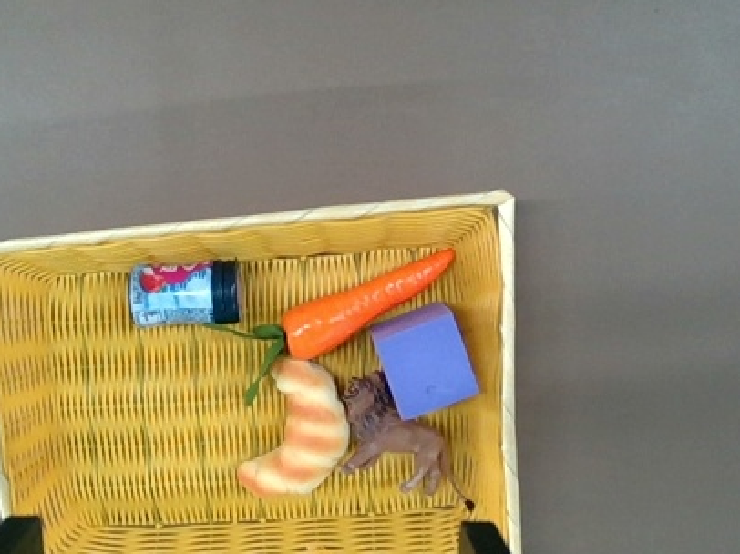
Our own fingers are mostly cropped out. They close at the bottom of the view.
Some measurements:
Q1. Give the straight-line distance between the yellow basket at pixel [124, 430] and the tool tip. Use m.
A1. My estimate: 0.435 m.

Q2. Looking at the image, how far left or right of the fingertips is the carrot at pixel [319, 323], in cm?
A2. For the carrot at pixel [319, 323]: 2.5 cm to the right.

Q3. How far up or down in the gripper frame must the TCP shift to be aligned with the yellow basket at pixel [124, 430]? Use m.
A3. For the arm to point straight at the yellow basket at pixel [124, 430], its up/down shift in the gripper's frame is 0.110 m down.

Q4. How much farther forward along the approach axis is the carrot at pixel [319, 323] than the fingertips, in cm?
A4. About 35.8 cm along the axis.

